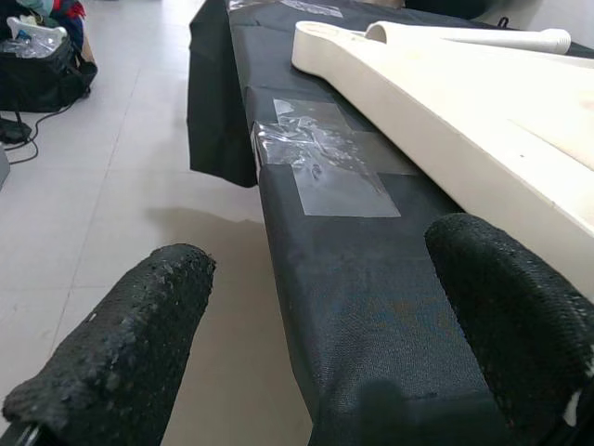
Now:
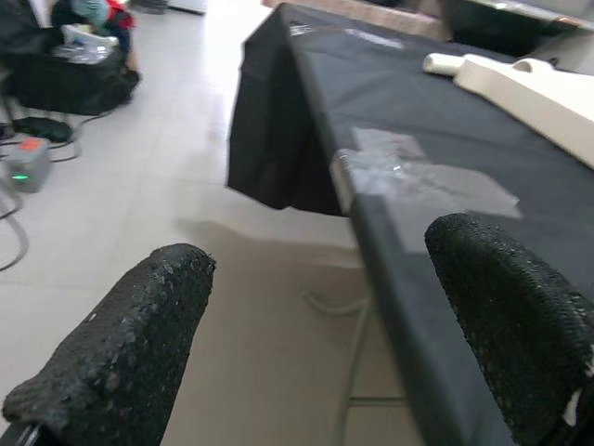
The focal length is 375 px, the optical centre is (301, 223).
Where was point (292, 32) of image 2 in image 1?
[229, 9]
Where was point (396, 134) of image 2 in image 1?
[318, 103]
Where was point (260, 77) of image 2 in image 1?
[208, 58]
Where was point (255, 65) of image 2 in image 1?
[203, 44]
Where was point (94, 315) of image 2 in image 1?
on the gripper
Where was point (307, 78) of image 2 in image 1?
[235, 54]
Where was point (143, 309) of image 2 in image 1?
on the gripper
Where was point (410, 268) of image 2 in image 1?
[303, 231]
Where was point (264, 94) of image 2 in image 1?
[214, 75]
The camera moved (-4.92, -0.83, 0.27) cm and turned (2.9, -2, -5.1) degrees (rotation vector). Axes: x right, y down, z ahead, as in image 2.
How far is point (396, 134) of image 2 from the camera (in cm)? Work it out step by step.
Same point in image 1: (318, 103)
Lens distortion: small
Corrected for the turn = (318, 103) rotated by (-2.9, 2, 5.1) degrees = (340, 126)
Parallax in x = 340 − 396 = -56 px
Pixels from centre = 340 − 301 = 39 px
Depth = (focal length × move right − pixels from centre × move ahead) ÷ parallax = (375 × (-4.92) − 39 × 0.27) ÷ (-56) = (-1845 − 10.53) ÷ (-56) = -1855.53 ÷ (-56) = 33.1 cm
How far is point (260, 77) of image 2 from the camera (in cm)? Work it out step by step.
Same point in image 1: (208, 58)
Lens distortion: small
Corrected for the turn = (208, 58) rotated by (-2.9, 2, 5.1) degrees = (237, 74)
Parallax in x = 237 − 260 = -23 px
Pixels from centre = 237 − 301 = -64 px
Depth = (focal length × move right − pixels from centre × move ahead) ÷ parallax = (375 × (-4.92) − (-64) × 0.27) ÷ (-23) = (-1845 − (-17.28)) ÷ (-23) = -1827.72 ÷ (-23) = 79.5 cm
